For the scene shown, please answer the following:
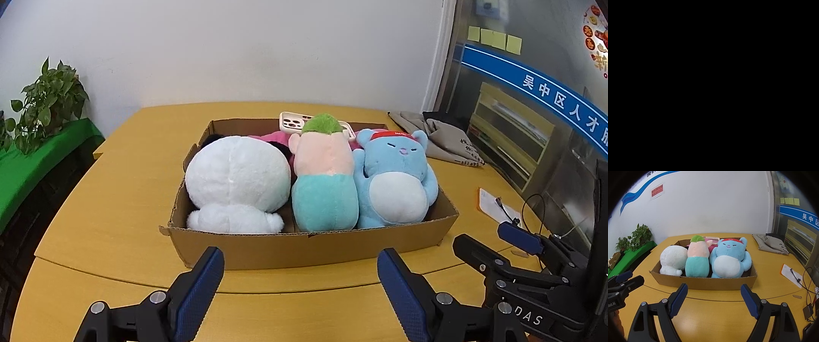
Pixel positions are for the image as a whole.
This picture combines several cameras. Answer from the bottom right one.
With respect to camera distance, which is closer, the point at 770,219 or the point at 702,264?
the point at 702,264

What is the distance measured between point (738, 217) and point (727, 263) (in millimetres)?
719

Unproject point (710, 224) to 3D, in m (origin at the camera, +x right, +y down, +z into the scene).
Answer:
(-0.044, -0.420, 0.841)

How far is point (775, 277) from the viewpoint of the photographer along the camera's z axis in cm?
32.3

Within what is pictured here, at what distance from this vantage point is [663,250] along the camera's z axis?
64.0 centimetres

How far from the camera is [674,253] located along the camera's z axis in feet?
1.030

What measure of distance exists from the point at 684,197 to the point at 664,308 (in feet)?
3.297

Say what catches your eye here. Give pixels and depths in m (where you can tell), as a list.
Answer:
- cable (791,271)
- red headband (732,239): 0.311 m
- shallow cardboard box (703,283): 0.272 m

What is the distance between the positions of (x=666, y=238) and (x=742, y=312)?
3.713 ft

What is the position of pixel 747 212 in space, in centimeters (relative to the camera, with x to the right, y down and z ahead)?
(36.0, -53.3, 70.9)

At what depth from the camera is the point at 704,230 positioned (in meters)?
0.889

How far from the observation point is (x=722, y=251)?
300 mm

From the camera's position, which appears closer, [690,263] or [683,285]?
[683,285]

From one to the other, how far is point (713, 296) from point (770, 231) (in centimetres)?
98.3

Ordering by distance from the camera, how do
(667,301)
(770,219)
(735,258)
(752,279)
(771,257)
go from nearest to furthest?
(667,301) → (752,279) → (735,258) → (771,257) → (770,219)

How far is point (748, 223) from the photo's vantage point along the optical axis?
784 millimetres

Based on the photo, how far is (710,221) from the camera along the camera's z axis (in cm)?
81.9

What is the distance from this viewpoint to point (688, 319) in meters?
0.210
